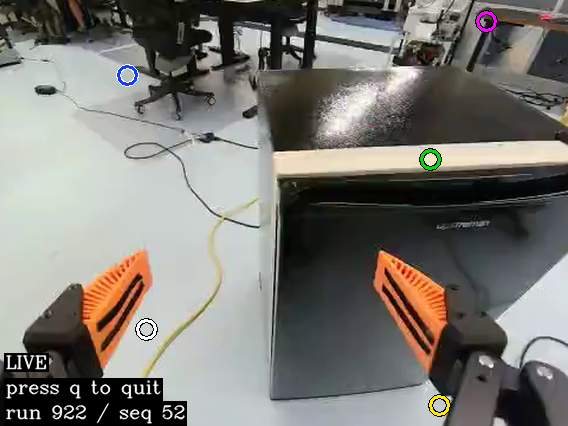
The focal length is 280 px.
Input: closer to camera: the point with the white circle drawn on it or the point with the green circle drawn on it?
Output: the point with the green circle drawn on it
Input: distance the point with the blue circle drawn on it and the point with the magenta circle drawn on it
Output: 346 cm
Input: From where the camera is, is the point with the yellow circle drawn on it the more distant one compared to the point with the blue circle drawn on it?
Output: no
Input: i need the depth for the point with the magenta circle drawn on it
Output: 243 cm
